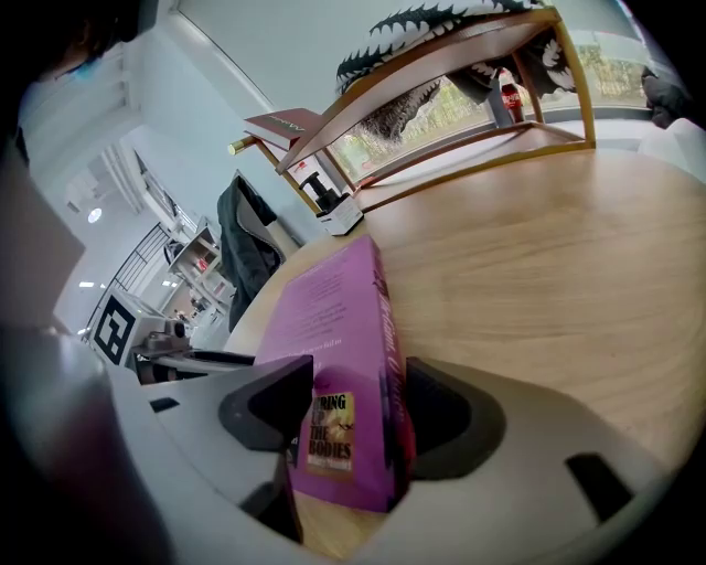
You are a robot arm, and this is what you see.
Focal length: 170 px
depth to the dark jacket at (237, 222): 0.52 meters
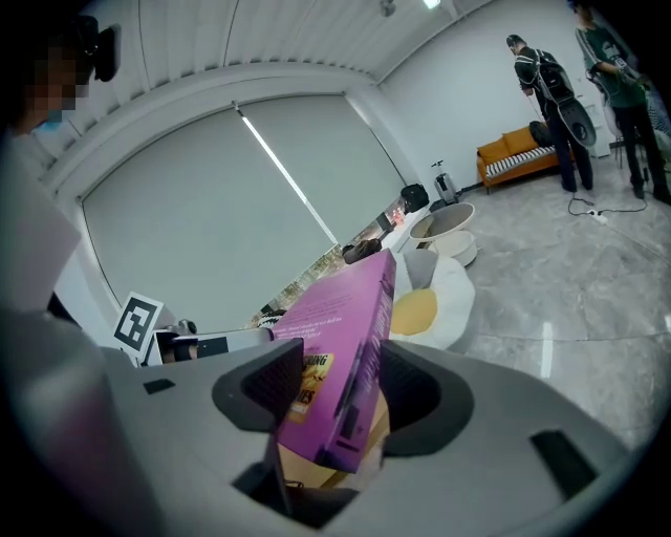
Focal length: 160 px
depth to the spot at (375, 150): 2.02 meters
